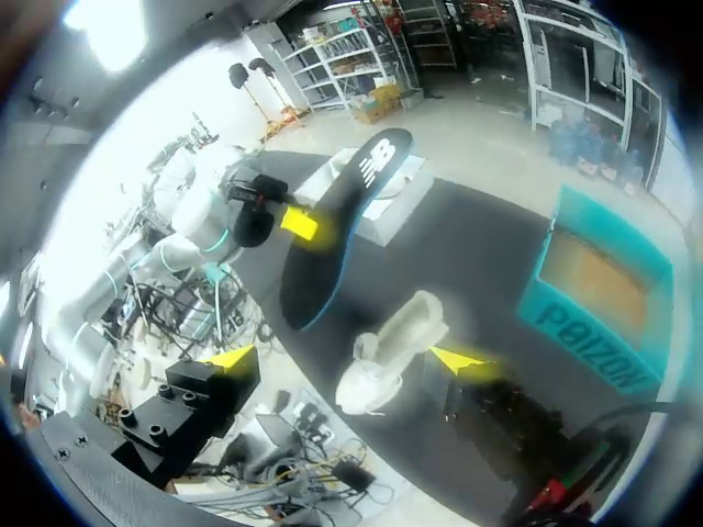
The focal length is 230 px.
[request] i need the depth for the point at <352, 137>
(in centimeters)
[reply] Somewhere near 282.3 centimetres.
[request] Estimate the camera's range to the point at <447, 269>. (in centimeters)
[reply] Around 51.1 centimetres.
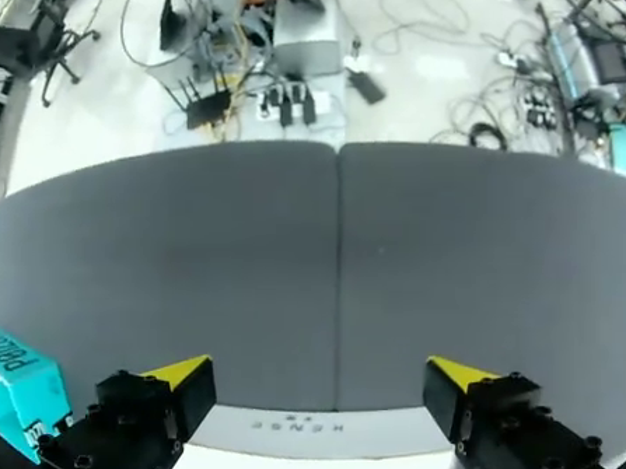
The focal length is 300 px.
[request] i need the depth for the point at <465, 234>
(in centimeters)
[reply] Somewhere near 34.6 centimetres.
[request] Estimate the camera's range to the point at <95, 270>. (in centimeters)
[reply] Around 40.9 centimetres.
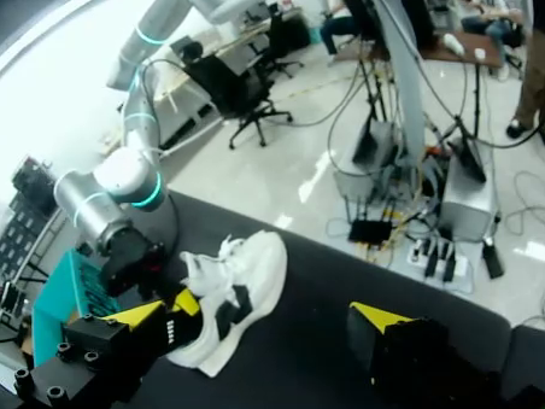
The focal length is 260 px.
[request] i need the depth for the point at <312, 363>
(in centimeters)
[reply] Somewhere near 32.0 centimetres.
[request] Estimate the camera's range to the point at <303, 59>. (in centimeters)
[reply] Around 352.8 centimetres.
